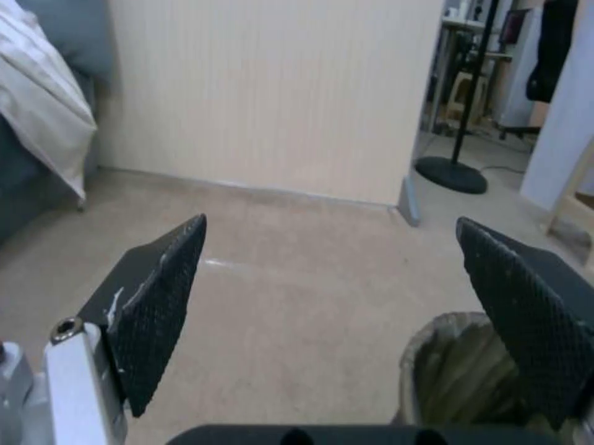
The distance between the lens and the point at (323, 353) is 63 cm.
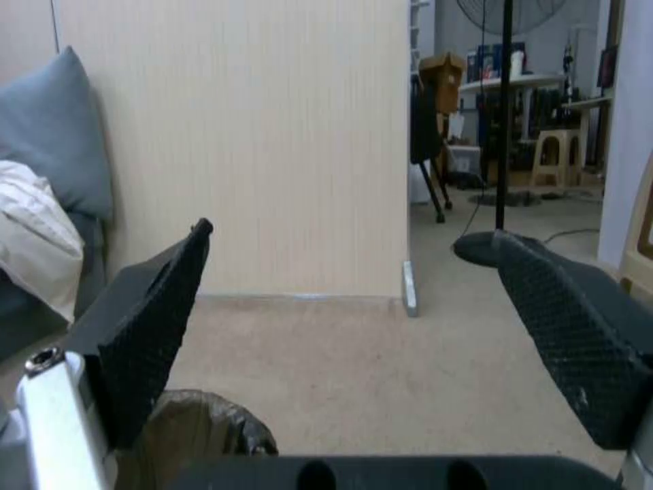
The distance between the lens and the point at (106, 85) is 119 cm.
